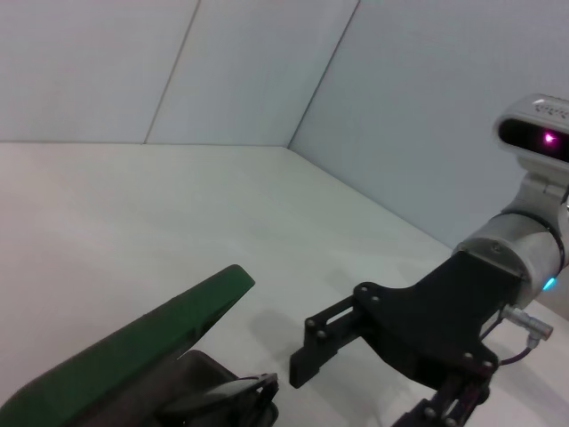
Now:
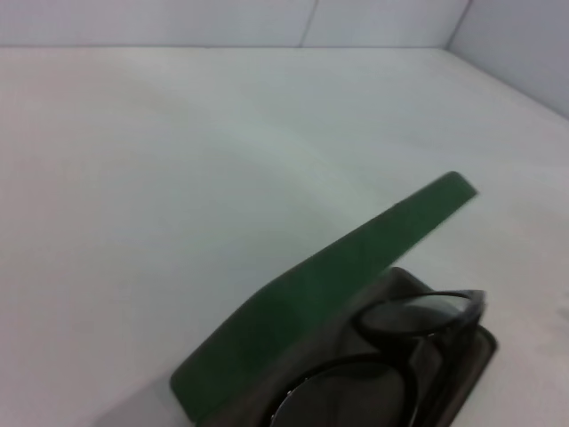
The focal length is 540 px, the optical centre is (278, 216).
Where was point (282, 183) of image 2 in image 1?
[103, 274]
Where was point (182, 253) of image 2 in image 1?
out of view
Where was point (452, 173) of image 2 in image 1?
[234, 266]
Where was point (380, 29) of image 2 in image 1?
[224, 129]
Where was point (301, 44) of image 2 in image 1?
[145, 141]
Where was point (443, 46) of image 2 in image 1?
[284, 145]
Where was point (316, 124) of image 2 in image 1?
[149, 217]
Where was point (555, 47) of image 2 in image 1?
[374, 150]
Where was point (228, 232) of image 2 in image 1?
[36, 324]
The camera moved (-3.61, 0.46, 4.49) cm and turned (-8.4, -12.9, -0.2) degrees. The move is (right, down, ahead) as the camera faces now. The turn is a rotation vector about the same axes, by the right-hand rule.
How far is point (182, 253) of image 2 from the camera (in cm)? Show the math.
In image 1: out of view, so can't triangulate
Depth ~ 26.7 cm
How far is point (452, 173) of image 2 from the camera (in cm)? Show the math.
In image 1: (234, 266)
Lens distortion: small
Corrected for the turn = (234, 266) rotated by (8.4, 12.9, 0.2) degrees = (356, 186)
Disparity in x = 356 - 452 = -96 px
Pixels from centre = 356 - 278 = 78 px
Depth = (focal length * move right - pixels from centre * move ahead) / disparity = (540 * (-3.61) - 78 * 4.49) / (-96) = (-1949.4 - 350.22) / (-96) = -2299.62 / (-96) = 24.0 cm
